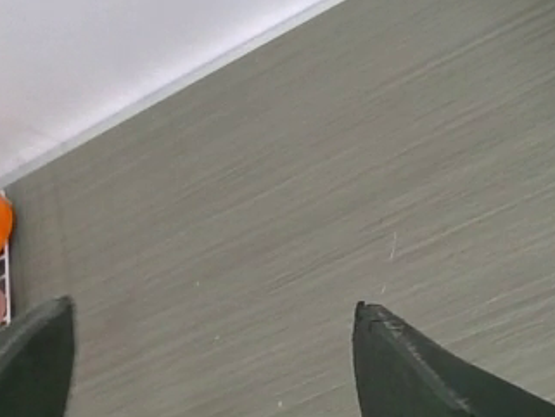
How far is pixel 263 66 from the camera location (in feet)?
2.53

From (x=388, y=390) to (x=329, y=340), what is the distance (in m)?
0.47

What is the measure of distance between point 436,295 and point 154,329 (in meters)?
0.27

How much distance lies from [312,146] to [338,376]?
23.9cm

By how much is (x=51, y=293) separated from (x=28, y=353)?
655 mm

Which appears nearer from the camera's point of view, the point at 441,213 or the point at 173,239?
the point at 441,213

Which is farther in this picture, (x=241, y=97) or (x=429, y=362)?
(x=241, y=97)

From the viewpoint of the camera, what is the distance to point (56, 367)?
0.12m

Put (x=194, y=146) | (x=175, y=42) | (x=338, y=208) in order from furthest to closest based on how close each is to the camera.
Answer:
(x=175, y=42) → (x=194, y=146) → (x=338, y=208)

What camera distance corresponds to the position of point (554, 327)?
507 mm

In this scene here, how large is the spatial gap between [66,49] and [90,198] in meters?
0.17

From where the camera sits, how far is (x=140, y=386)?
0.62 metres

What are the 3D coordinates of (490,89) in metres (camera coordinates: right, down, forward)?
(0.192, -0.108, 0.635)

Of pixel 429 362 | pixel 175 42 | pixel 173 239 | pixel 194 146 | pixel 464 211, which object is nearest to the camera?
pixel 429 362

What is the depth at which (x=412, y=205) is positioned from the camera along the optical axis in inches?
23.84

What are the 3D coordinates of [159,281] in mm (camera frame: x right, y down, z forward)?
(-119, 73, 673)

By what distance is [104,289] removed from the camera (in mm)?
697

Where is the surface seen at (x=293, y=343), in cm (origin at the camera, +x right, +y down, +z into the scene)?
(1.3, 11.6, 58.1)

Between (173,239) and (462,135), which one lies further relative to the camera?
(173,239)

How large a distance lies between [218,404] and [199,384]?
2.8cm

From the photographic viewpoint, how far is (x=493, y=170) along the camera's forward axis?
1.942 ft

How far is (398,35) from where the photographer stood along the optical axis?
714mm

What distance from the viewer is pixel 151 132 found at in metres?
0.79
